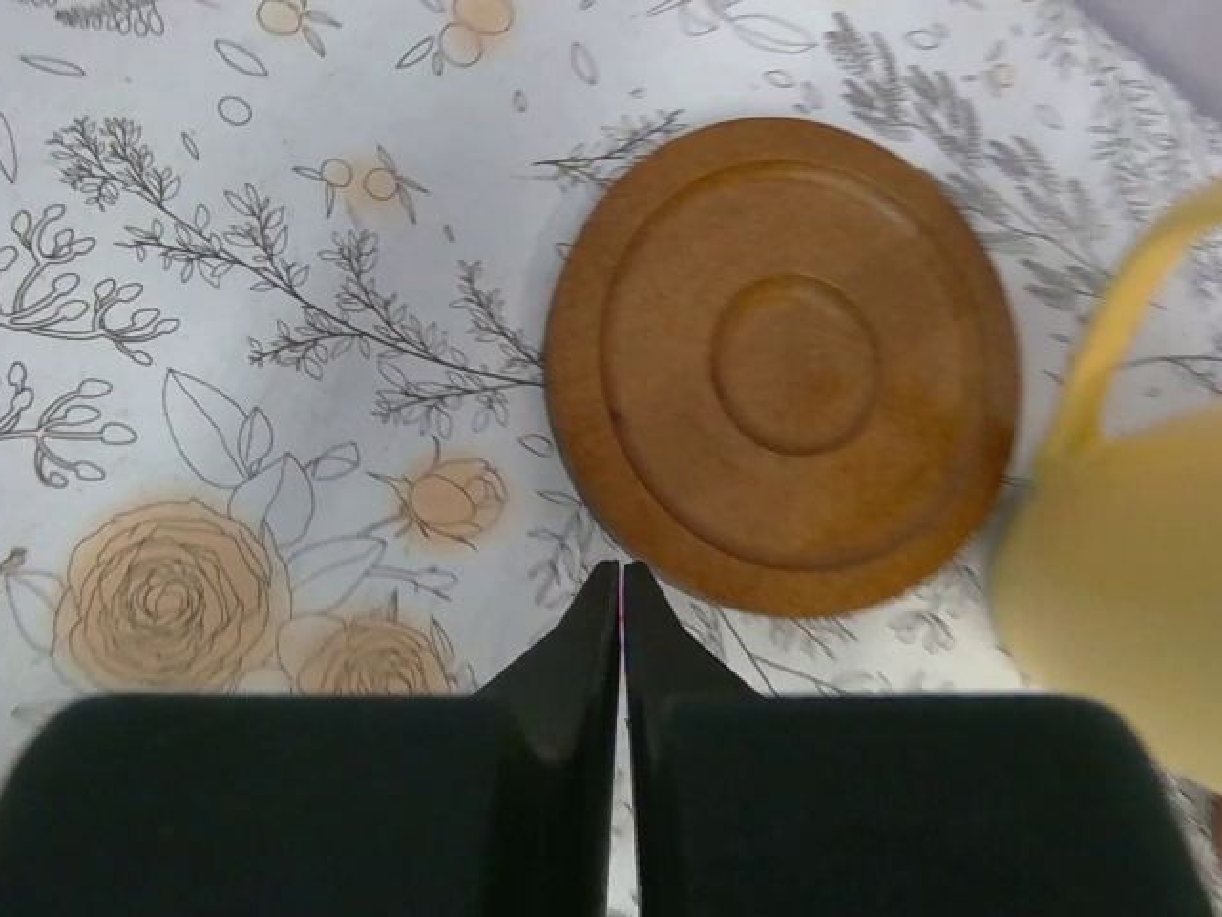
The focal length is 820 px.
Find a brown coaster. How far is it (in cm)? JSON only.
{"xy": [781, 358], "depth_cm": 17.9}
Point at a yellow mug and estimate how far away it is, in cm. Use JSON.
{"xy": [1219, 564], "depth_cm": 12.6}
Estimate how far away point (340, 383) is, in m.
0.165
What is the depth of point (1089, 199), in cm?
21.1
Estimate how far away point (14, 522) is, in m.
0.150
